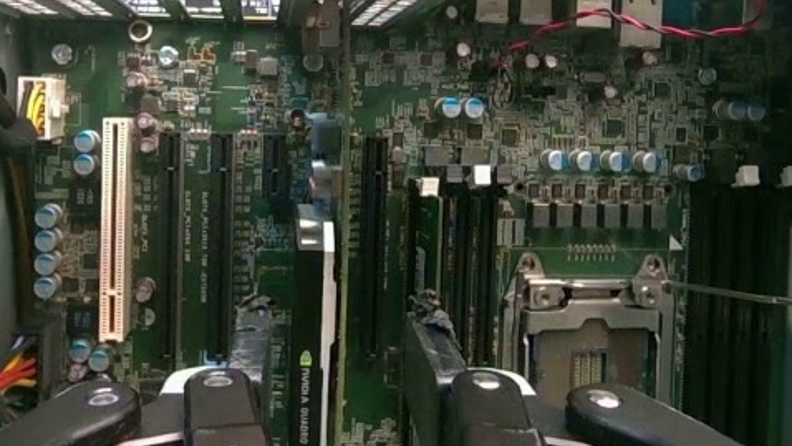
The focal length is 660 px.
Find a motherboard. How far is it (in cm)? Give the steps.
Location: (246, 189)
Edges: (39, 279), (687, 220)
Size in pixels = √((687 - 39)² + (279 - 220)²) = 651 px
True size ≈ 27.0 cm
Distance from the camera = focal length · true size / size in pixels = 660 · 27.0 / 651 = 27.4 cm
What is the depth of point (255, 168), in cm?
26.5
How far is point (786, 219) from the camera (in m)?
0.28
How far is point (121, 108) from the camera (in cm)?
26.1
